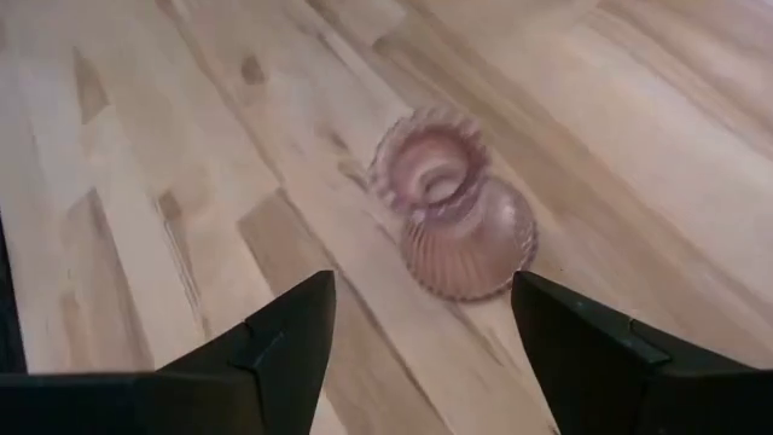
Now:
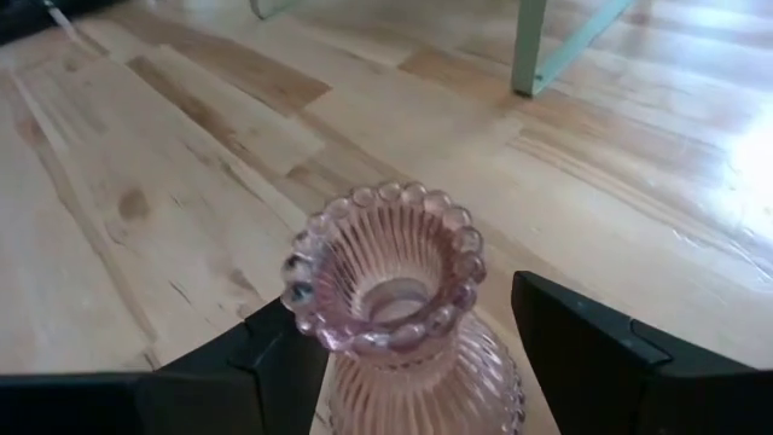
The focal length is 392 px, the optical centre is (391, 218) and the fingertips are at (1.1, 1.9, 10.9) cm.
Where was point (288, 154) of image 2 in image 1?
[373, 22]
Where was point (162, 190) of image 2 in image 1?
[271, 58]
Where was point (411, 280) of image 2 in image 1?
[447, 167]
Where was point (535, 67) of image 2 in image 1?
out of view
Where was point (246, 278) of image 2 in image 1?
[342, 139]
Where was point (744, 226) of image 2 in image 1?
out of view
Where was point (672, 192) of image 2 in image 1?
[738, 84]
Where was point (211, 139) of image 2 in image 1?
[307, 7]
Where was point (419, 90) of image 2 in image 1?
out of view
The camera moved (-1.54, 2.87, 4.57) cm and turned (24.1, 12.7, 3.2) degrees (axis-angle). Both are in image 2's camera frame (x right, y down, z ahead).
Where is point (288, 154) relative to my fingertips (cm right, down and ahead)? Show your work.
In image 1: (373, 22)
Lens distortion: small
With the camera's turn undone = (373, 22) rotated by (-24.1, -12.7, -3.2) degrees = (283, 202)
Disparity in y = 202 − 154 = 48 px
Pixels from centre = 202 − 218 = -16 px
Depth = (focal length × move down − pixels from centre × move ahead) / disparity = (392 × 2.87 − (-16) × 4.57) / 48 = (1125.04 − (-73.12)) / 48 = 1198.16 / 48 = 25.0 cm
Right of the camera = (x − centre x) × depth / focal length = (288 − 391) × 25.0 / 392 = -6.6 cm
Down from the camera = (y − centre y) × depth / focal length = (154 − 218) × 25.0 / 392 = -4.1 cm
Offset = (right, down, depth) − fingertips = (-6.6, -4.1, 25.0) − (1.1, 1.9, 10.9) = (-7.7, -6.0, 14.1) cm
Would the fingertips close on that exact spot? no
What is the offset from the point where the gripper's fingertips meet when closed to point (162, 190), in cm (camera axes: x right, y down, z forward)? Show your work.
In image 1: (271, 58)
Lens distortion: small
With the camera's turn undone = (271, 58) rotated by (-24.1, -12.7, -3.2) degrees = (175, 234)
Disparity in y = 234 − 190 = 44 px
Pixels from centre = 234 − 218 = 16 px
Depth = (focal length × move down − pixels from centre × move ahead) / disparity = (392 × 2.87 − 16 × 4.57) / 44 = (1125.04 − 73.12) / 44 = 1051.92 / 44 = 23.9 cm
Right of the camera = (x − centre x) × depth / focal length = (162 − 391) × 23.9 / 392 = -14.0 cm
Down from the camera = (y − centre y) × depth / focal length = (190 − 218) × 23.9 / 392 = -1.7 cm
Offset = (right, down, depth) − fingertips = (-14.0, -1.7, 23.9) − (1.1, 1.9, 10.9) = (-15.1, -3.6, 13.0) cm
Would the fingertips close on that exact spot? no
